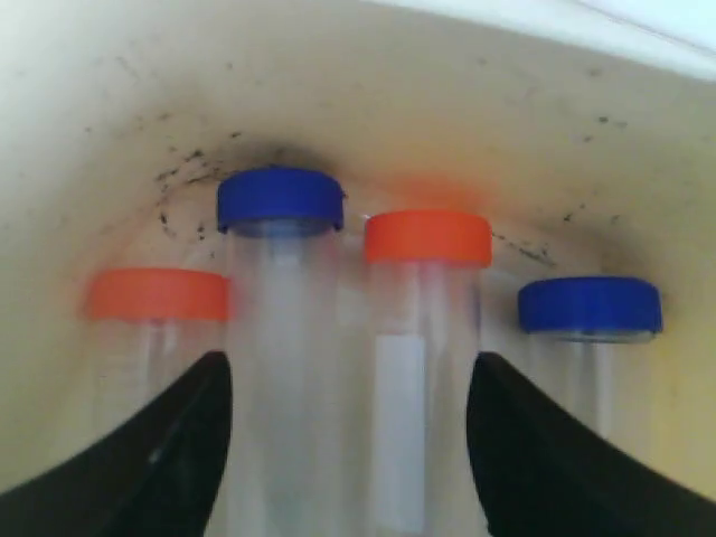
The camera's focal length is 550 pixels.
The photo places the spot at (54, 397) at a depth of 15.0 centimeters.
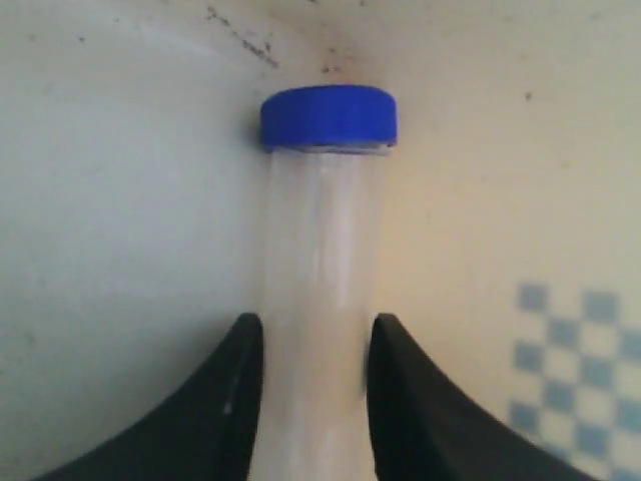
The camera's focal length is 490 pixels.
The photo places the blue cap seen at (330, 117) at a depth of 10.2 centimeters.
